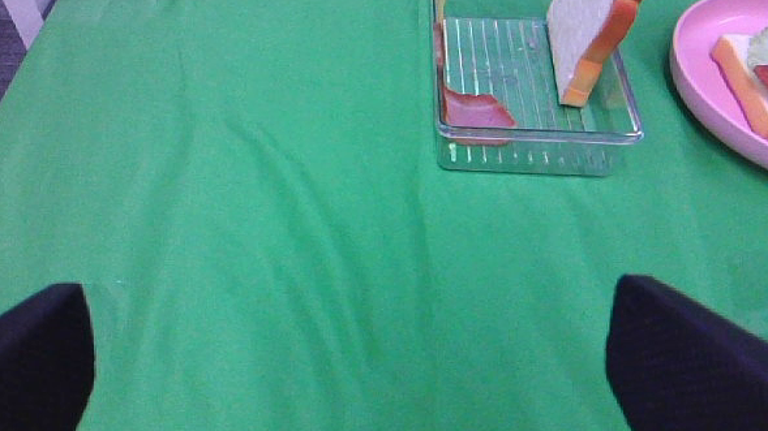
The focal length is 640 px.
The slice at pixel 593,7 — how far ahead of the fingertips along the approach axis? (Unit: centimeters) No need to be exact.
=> Roughly 36 centimeters.
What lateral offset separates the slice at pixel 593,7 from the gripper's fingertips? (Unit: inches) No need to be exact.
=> Maybe 7 inches to the right.
